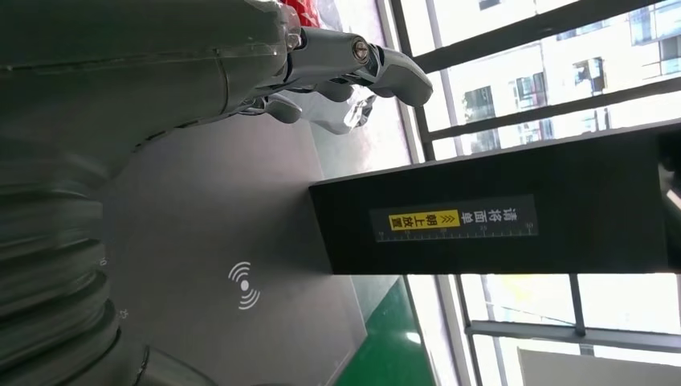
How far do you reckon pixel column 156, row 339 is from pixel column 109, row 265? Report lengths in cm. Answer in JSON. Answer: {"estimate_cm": 7.5}
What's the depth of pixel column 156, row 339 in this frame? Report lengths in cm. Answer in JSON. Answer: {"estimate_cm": 29.0}
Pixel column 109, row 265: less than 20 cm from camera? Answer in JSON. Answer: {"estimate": false}
